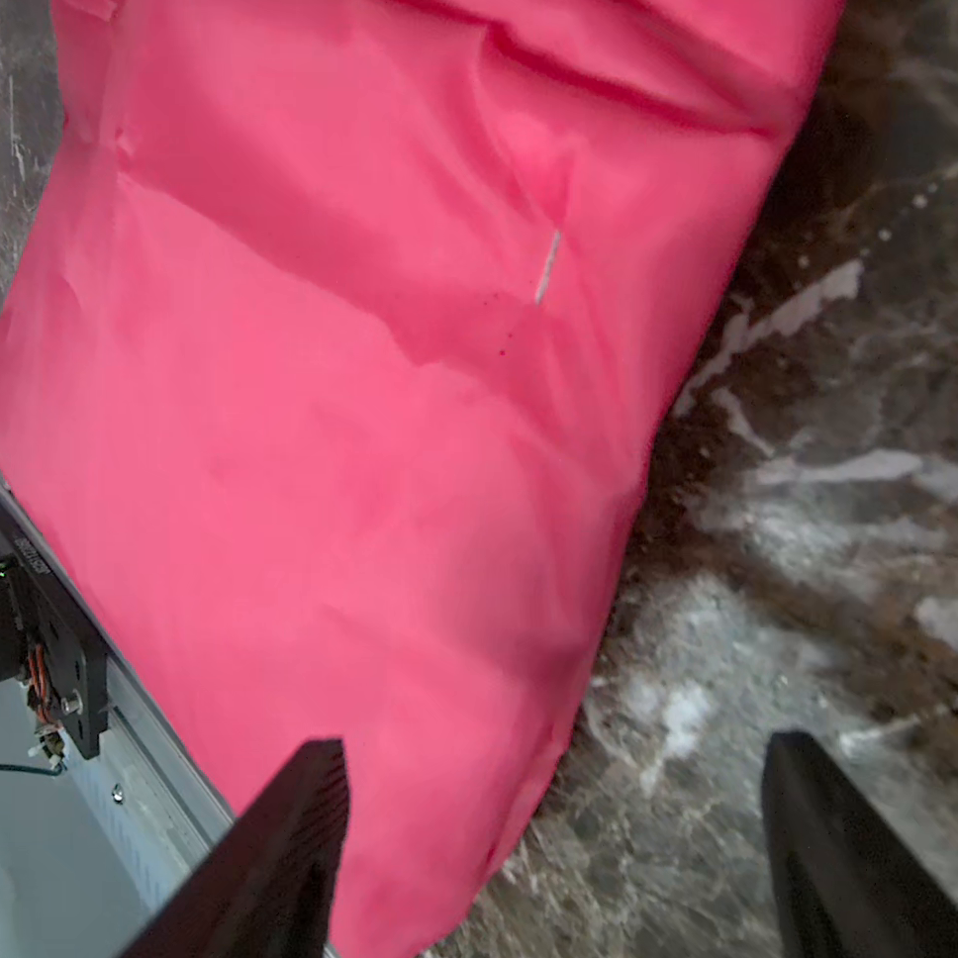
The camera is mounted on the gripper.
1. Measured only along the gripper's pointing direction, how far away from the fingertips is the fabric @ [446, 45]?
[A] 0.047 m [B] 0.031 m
A
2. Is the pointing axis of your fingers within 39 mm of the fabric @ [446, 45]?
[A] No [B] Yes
A
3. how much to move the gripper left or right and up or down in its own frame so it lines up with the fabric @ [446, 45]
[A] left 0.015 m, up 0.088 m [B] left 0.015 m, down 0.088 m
A
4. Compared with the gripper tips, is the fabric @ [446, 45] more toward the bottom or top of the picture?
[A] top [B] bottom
A
